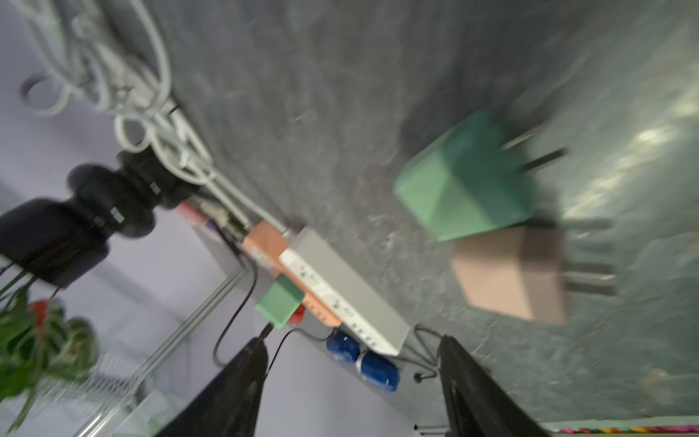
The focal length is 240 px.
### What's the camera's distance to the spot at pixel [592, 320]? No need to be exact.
14 centimetres

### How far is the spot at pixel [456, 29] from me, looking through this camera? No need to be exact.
9 centimetres

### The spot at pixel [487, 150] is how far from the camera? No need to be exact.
9 centimetres

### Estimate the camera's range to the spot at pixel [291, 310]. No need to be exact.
29 centimetres

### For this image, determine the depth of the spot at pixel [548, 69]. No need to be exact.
8 centimetres

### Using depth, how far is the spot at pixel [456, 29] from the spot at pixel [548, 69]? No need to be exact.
3 centimetres

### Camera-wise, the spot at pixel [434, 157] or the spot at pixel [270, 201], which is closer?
the spot at pixel [434, 157]

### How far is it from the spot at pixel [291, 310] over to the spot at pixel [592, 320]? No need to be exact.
26 centimetres

